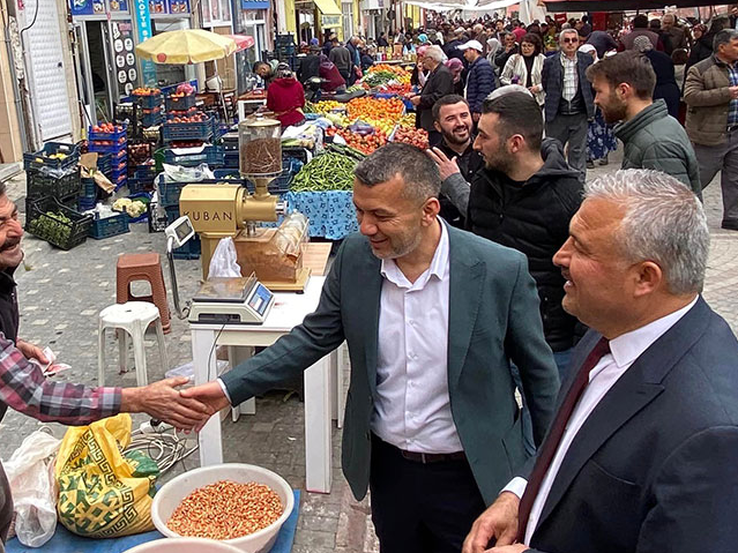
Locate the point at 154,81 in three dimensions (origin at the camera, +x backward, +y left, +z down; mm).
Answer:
(-17340, 4790, -4352)

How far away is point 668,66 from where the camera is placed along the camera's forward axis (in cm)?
1103

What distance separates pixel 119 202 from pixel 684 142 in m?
7.58

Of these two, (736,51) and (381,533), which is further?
(736,51)

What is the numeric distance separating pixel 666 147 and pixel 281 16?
93.1 feet

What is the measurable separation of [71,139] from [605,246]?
1324cm

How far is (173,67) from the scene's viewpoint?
19.1m

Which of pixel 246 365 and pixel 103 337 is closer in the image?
pixel 246 365

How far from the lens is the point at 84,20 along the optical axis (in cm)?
1449

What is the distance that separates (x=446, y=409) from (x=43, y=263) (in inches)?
279

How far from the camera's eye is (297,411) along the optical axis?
5.24 metres

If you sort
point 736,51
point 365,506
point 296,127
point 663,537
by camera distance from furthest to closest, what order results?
point 296,127 → point 736,51 → point 365,506 → point 663,537

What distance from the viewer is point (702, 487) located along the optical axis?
139 centimetres

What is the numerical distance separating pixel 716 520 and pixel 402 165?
60.3 inches

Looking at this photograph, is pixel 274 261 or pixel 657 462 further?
pixel 274 261

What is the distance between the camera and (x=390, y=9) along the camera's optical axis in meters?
62.1

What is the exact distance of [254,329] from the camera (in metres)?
4.02

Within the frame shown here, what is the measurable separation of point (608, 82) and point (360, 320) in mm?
2748

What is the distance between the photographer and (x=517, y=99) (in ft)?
12.4

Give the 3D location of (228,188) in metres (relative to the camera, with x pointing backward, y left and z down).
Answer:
(-4.42, 0.80, -0.50)

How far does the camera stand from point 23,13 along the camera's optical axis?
39.3 feet

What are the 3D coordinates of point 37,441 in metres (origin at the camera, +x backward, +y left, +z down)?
(-4.11, 1.75, 0.87)

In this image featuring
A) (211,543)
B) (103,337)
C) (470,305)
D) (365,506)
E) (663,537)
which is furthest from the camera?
(103,337)
